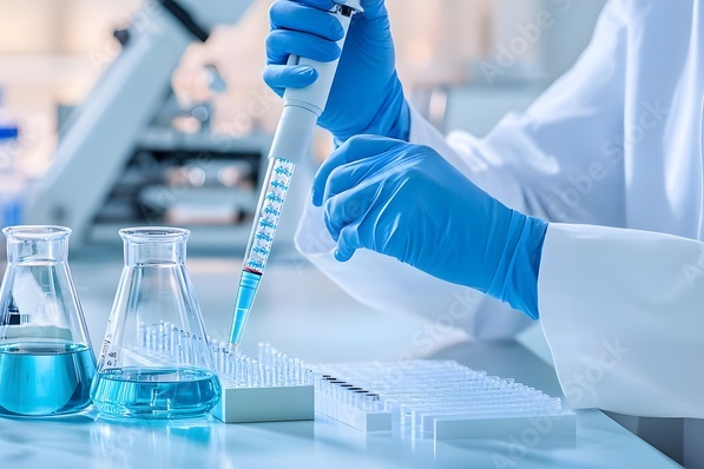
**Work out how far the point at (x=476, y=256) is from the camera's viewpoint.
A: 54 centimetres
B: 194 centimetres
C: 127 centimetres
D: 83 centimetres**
C

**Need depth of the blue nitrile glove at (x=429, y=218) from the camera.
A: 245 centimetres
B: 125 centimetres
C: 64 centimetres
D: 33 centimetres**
B

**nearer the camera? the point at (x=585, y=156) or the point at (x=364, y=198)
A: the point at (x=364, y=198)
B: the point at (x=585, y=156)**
A

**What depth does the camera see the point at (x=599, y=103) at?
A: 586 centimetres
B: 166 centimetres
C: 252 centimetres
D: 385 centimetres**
B

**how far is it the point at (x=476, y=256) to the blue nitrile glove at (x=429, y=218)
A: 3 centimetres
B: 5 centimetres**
B

